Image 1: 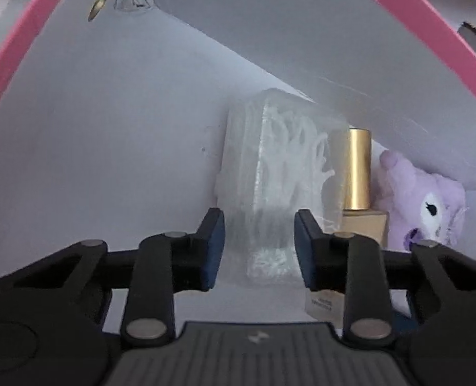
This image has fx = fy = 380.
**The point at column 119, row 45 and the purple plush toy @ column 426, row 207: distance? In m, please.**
roughly 0.189 m

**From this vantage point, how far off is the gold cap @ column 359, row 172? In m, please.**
Close to 0.196 m.

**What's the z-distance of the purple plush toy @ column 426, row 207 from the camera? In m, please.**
Its depth is about 0.205 m.

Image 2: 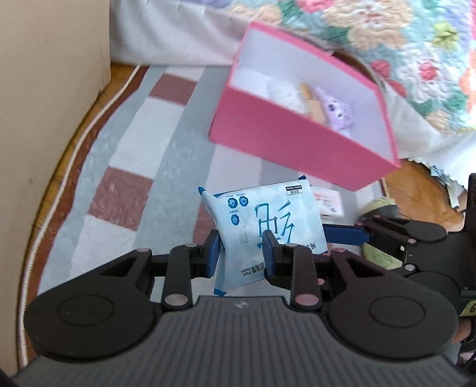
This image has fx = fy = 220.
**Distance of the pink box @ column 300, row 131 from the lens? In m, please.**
Maybe 0.257 m.

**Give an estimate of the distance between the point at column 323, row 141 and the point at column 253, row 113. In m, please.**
The distance is about 0.095 m.

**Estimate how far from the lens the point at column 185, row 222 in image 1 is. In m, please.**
0.185 m, roughly.

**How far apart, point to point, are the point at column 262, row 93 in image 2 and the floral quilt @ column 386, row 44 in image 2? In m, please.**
My estimate is 0.267 m.

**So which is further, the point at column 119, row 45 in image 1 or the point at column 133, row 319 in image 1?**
It's the point at column 119, row 45 in image 1.

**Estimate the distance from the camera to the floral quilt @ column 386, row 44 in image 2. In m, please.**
0.281 m or so.

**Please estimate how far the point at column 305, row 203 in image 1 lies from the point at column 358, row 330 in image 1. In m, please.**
Approximately 0.115 m.

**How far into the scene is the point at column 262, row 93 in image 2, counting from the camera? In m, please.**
It's about 0.386 m away.

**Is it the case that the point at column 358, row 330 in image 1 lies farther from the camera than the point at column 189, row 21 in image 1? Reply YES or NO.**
NO.

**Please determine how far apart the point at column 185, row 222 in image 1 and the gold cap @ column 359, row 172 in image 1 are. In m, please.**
Close to 0.094 m.

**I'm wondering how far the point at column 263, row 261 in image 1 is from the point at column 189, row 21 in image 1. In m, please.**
It's about 0.122 m.

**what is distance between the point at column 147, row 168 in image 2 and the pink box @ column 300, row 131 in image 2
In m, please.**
Roughly 0.195 m.

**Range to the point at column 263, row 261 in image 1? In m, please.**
Around 0.164 m.

